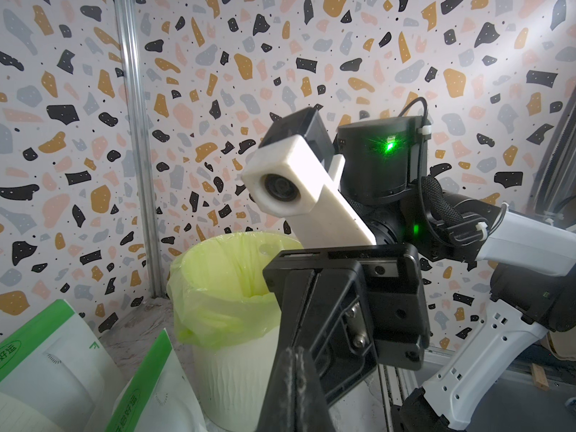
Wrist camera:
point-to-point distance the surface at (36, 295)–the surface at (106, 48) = 0.527 m
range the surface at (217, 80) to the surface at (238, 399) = 0.670 m
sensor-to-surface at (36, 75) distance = 0.476 m
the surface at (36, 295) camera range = 0.511 m
